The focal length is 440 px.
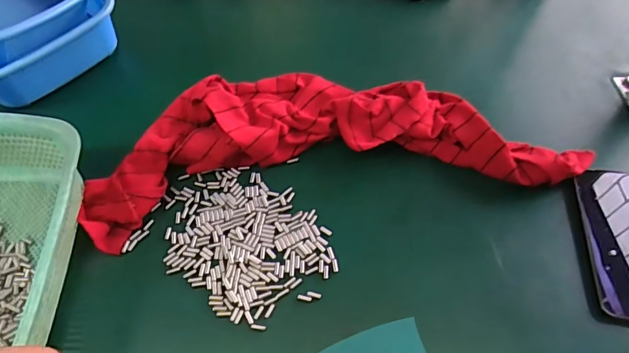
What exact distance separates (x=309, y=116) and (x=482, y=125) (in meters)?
0.187

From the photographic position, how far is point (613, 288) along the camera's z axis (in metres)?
0.401

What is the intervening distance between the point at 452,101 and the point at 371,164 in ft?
0.385

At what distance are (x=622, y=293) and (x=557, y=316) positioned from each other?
6.1 cm

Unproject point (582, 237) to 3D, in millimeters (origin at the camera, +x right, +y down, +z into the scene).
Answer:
(267, 61, 436)

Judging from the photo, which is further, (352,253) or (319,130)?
(319,130)

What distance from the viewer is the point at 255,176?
0.487m

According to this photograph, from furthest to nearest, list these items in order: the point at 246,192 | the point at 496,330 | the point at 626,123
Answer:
the point at 626,123 > the point at 246,192 > the point at 496,330

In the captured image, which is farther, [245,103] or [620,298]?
[245,103]

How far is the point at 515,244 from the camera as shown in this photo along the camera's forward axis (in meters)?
0.445

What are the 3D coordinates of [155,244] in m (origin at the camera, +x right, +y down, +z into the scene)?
(-0.163, 0.070, 0.447)

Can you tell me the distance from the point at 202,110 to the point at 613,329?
18.30 inches

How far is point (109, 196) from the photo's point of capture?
0.453 m

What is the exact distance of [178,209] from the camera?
1.538ft

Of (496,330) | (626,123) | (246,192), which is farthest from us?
(626,123)

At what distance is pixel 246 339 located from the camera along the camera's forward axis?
399 mm

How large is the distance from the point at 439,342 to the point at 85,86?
0.525 meters

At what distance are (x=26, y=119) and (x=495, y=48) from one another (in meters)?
0.590

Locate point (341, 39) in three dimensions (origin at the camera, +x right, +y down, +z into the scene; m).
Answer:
(0.047, -0.238, 0.760)

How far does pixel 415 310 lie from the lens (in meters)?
0.409

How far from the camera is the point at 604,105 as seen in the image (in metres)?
0.542

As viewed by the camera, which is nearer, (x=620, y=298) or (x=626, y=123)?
(x=620, y=298)

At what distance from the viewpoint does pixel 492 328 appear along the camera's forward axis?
0.395 m
